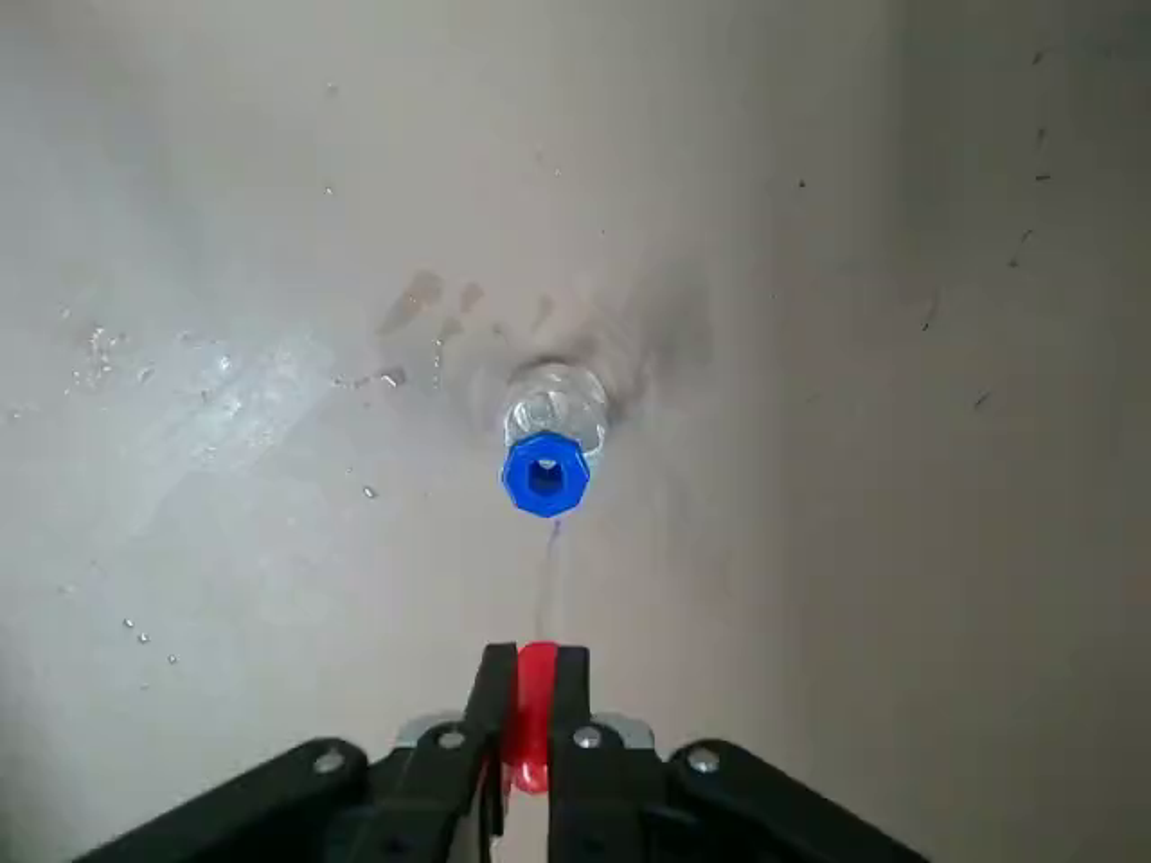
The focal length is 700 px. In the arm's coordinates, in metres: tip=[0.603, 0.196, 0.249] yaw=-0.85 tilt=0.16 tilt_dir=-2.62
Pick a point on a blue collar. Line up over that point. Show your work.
Blue collar: pixel (544, 471)
Going straight down, the gripper lands at: (568, 477)
Gap right in the picture ≈ -0.011 m
Gap up in the picture ≈ 0.000 m
Picture right, in the arm's axes = (cos(yaw), sin(yaw)) = (cos(-0.85), sin(-0.85)) = (0.660, -0.751)
Picture up, in the arm's axes = (-sin(yaw), cos(yaw)) = (0.751, 0.660)
Move = gap right × picture right + gap up × picture up = -0.011 × (0.660, -0.751) + 0.000 × (0.751, 0.660) = (-0.007, 0.008) m
Target = tip + move = (0.603, 0.196) + (-0.007, 0.008) = (0.596, 0.204) m
Length of the move = √((-0.007)² + 0.008²) = 0.011 m
Already lined up (within 0.02 m)? 0.011 < 0.02, so yes
